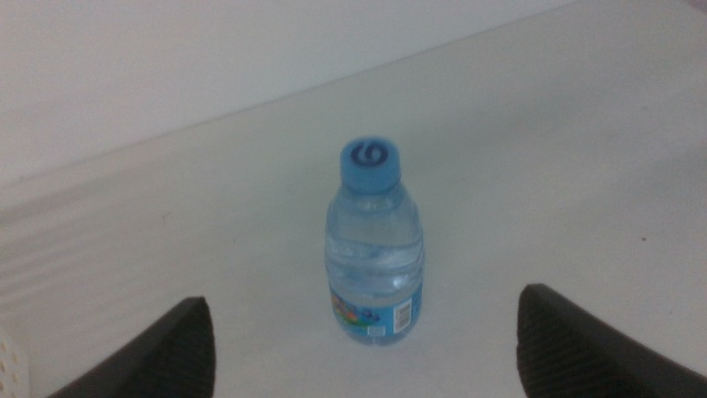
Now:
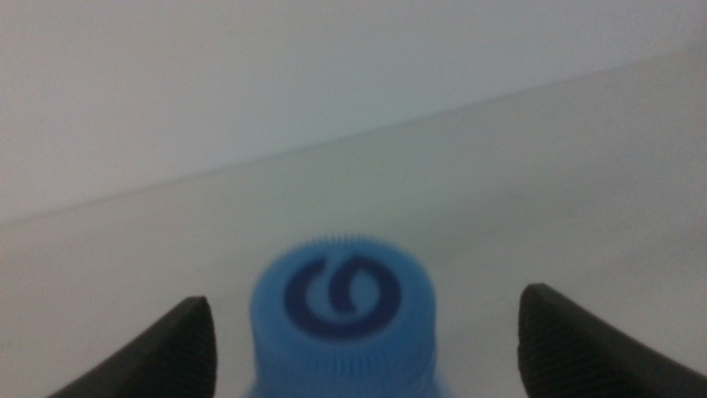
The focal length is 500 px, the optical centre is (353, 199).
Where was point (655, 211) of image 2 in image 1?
[587, 123]
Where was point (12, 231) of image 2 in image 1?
[145, 157]
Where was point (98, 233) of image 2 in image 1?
[201, 156]
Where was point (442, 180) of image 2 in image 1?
[437, 107]
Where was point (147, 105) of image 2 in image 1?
[227, 66]
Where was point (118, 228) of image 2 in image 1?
[213, 152]
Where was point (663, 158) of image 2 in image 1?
[605, 81]
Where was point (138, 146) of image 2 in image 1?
[222, 95]
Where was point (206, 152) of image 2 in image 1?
[266, 95]
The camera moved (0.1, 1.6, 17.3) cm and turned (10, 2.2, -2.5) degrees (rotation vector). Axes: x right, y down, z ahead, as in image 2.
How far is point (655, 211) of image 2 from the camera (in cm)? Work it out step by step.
Same point in image 1: (587, 123)
Lens distortion: small
Without the rotation = (587, 123) rotated by (-10, -2.2, 2.5) degrees = (563, 221)
Disparity in x = 563 - 655 = -92 px
Pixels from centre = 563 - 353 = 210 px
Depth = (focal length * move right - pixels from centre * move ahead) / disparity = (500 * 0.1 - 210 * 17.3) / (-92) = (50 - 3633) / (-92) = -3583 / (-92) = 38.9 cm
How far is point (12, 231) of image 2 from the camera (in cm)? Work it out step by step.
Same point in image 1: (145, 157)
Lens distortion: small
Without the rotation = (145, 157) rotated by (-10, -2.2, 2.5) degrees = (122, 235)
Disparity in x = 122 - 12 = 110 px
Pixels from centre = 122 - 353 = -231 px
Depth = (focal length * move right - pixels from centre * move ahead) / disparity = (500 * 0.1 - (-231) * 17.3) / 110 = (50 - (-3996.3)) / 110 = 4046.3 / 110 = 36.8 cm
